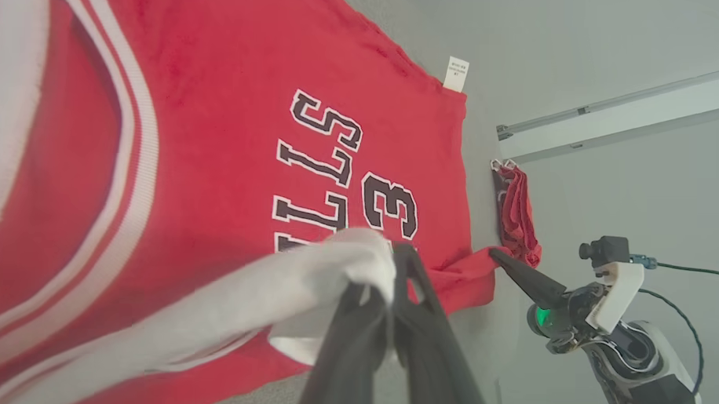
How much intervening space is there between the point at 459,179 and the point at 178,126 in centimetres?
32.1

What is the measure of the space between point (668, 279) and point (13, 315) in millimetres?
1246

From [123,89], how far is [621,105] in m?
1.349

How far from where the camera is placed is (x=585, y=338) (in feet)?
1.179

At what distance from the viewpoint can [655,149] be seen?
103.8 cm

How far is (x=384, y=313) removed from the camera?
7.9cm

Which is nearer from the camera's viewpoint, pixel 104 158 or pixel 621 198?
pixel 104 158

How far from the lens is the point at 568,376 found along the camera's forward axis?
3.178ft

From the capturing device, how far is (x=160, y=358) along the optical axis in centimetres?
12.9

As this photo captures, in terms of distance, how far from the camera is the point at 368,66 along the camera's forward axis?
1.011ft

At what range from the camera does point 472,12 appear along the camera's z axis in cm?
84.9

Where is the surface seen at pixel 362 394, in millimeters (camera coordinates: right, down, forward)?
(0, 33, 63)

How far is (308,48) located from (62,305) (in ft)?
0.608

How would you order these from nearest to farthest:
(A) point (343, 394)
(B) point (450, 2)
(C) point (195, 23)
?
(A) point (343, 394)
(C) point (195, 23)
(B) point (450, 2)

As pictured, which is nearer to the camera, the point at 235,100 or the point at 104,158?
the point at 104,158

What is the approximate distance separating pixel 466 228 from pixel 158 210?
1.102 feet

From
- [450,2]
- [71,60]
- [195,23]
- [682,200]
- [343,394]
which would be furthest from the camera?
[682,200]

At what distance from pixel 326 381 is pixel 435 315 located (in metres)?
0.026

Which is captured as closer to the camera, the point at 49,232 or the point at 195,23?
the point at 49,232

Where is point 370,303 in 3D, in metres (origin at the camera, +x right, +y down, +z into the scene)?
(0.002, 0.022, 0.081)

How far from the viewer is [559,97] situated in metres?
1.150

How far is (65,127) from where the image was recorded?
0.137m

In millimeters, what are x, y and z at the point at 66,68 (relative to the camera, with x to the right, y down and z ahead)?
(-99, -45, 139)
